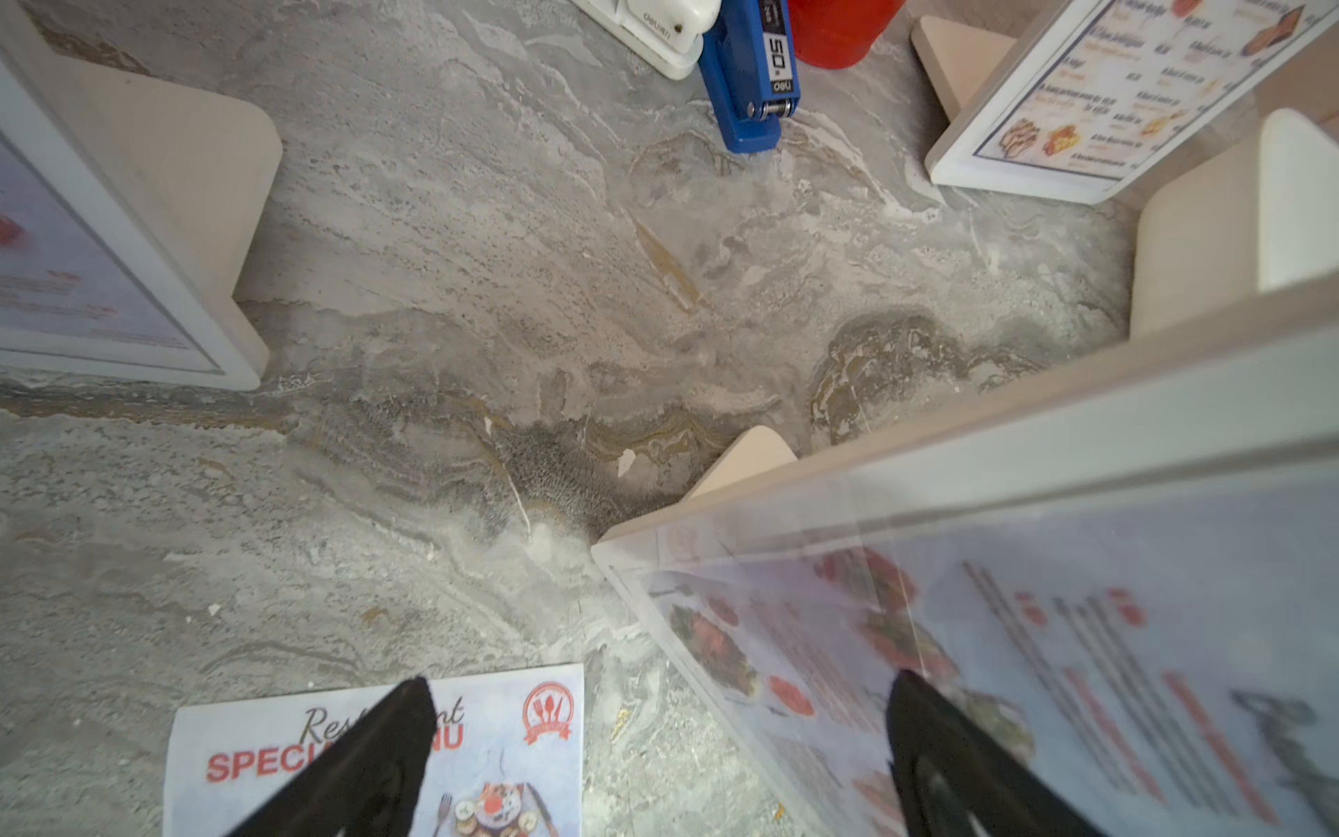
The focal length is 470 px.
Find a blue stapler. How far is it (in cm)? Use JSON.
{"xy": [746, 62], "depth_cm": 22.3}
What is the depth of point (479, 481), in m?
0.194
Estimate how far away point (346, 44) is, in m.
0.200
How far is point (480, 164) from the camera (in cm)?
21.0
